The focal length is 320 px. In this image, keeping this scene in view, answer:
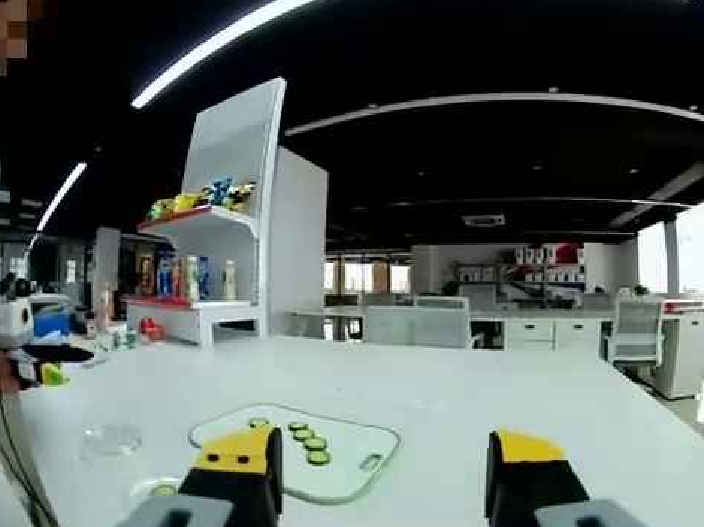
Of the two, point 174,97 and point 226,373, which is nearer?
point 226,373

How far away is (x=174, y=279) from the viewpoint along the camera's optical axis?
123.9cm

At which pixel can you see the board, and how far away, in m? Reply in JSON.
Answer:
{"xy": [357, 462], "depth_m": 0.339}

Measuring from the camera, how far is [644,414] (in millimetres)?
317

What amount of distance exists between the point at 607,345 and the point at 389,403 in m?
2.294

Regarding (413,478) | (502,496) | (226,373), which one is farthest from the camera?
(226,373)

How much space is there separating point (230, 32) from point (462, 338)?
2.345 m

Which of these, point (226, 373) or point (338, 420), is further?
point (226, 373)

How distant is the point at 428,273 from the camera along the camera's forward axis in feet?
18.505

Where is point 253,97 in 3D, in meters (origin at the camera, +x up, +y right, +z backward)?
(0.925, -0.571, -1.531)

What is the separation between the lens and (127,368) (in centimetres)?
67.3

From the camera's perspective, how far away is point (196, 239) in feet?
4.943

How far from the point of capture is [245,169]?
1.468 metres

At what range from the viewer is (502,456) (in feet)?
0.250

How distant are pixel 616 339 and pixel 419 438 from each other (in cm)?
233.1

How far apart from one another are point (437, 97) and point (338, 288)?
3977 millimetres

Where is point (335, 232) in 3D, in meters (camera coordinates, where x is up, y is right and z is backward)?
(0.610, -0.321, -6.111)

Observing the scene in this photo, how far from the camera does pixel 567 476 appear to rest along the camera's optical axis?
5.6 centimetres
